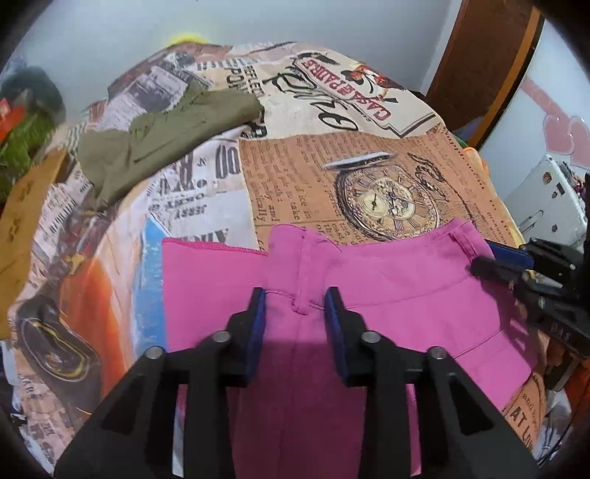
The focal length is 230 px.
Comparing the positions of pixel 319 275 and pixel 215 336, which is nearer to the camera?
pixel 215 336

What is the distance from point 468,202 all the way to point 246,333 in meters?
0.370

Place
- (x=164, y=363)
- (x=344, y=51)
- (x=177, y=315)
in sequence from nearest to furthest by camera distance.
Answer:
(x=164, y=363) → (x=177, y=315) → (x=344, y=51)

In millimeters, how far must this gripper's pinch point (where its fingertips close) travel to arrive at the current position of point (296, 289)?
15

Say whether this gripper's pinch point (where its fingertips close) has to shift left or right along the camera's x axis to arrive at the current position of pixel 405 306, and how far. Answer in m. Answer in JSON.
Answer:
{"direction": "right", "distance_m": 0.073}

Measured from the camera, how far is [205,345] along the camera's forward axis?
7.1 centimetres

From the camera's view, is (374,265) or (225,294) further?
(374,265)

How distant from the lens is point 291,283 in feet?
0.391

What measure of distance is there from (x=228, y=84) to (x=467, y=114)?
2.040 metres

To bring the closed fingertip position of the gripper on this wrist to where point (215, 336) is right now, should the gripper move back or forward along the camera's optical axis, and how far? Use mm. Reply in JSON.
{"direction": "back", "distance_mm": 54}

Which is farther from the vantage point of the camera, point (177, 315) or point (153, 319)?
point (153, 319)

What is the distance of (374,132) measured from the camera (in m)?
0.335

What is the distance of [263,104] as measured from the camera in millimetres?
311

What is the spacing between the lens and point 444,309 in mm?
132

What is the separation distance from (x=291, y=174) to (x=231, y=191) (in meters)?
0.075

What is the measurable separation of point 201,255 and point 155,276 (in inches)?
2.29

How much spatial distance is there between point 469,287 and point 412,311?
0.067 meters

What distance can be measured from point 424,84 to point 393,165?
7.687ft

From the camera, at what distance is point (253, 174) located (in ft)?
0.814

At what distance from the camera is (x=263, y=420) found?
0.083 m

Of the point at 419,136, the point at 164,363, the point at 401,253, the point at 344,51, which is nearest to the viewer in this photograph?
the point at 164,363

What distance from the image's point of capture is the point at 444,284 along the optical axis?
0.476 feet

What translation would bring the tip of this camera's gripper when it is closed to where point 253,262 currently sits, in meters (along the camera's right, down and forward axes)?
(-0.025, -0.020, 0.002)

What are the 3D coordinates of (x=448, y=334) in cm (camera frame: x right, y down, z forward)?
(10.6, 6.7, 12.0)

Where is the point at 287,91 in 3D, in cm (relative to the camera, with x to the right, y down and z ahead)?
(-1.6, -29.1, 38.6)

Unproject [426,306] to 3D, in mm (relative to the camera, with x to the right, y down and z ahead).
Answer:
(91, 48, 134)

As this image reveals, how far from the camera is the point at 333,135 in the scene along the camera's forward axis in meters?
0.307
